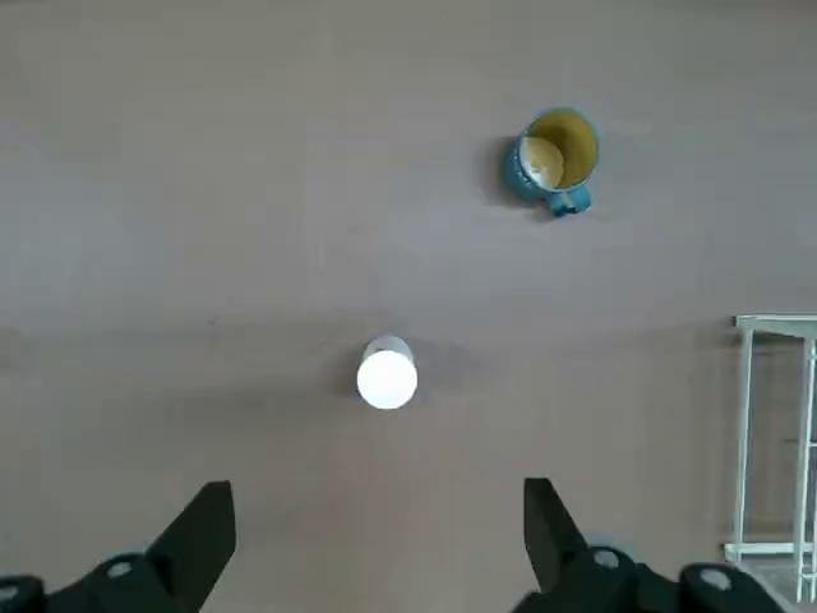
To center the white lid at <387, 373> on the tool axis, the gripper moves 1.5 cm to the left and 4.6 cm down.
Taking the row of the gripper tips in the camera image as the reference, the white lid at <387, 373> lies above it.
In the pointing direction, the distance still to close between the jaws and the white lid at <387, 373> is 32.1 cm.
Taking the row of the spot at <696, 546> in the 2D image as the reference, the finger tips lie above it.
